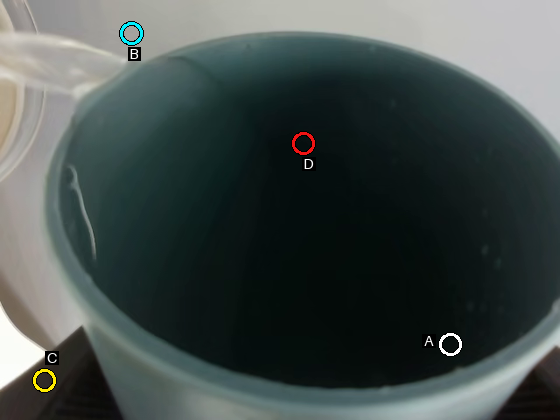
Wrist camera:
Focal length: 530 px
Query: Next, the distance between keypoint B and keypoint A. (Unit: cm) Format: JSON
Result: {"value_cm": 25.3}
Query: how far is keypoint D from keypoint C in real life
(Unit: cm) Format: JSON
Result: {"value_cm": 6.9}
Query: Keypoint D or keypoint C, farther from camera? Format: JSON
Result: {"value": "keypoint D"}
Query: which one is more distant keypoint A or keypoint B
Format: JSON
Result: {"value": "keypoint B"}
